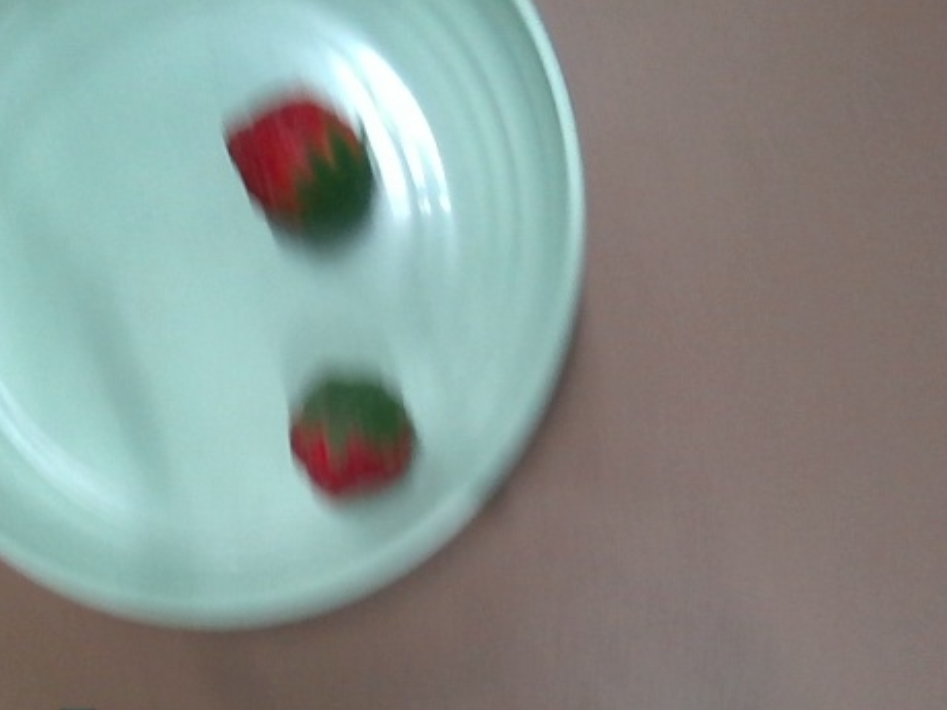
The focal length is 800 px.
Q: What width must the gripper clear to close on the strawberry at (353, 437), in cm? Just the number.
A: 3.0
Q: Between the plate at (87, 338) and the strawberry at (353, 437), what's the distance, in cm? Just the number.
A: 8.6
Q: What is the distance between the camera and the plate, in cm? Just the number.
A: 22.6
